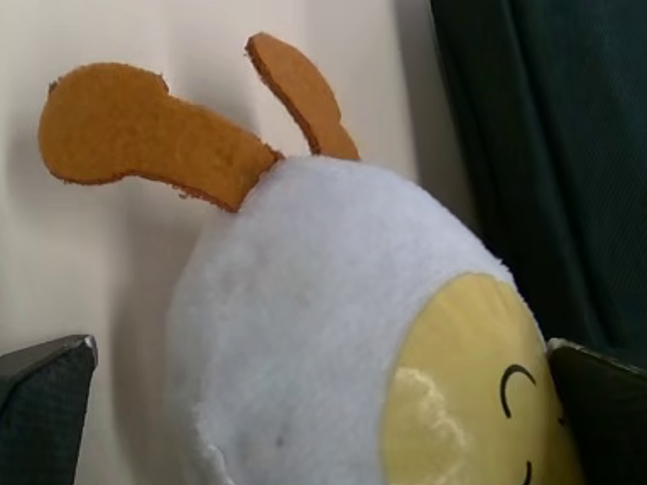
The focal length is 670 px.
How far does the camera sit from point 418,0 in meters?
0.205

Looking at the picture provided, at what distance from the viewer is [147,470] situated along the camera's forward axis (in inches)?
3.83

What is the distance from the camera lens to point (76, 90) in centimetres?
10.0

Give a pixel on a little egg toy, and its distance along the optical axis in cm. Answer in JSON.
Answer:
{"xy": [394, 428], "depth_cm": 8.3}

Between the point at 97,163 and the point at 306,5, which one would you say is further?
the point at 306,5

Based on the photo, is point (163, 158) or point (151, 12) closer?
point (163, 158)

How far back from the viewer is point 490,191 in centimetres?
16.9

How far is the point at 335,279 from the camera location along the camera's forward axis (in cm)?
9.0

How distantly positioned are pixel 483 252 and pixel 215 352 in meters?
0.046

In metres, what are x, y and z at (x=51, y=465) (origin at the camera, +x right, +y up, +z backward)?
(-0.032, -0.027, -0.075)

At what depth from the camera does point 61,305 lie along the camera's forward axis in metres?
0.100

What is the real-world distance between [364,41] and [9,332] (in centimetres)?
12.3

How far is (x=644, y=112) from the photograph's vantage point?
17.7 cm

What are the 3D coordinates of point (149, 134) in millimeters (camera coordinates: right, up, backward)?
(-26, 16, -99)

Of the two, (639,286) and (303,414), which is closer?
(303,414)

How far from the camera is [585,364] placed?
88mm

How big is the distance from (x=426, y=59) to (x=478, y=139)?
3.3 centimetres

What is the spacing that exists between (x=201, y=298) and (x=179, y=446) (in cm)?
2.0
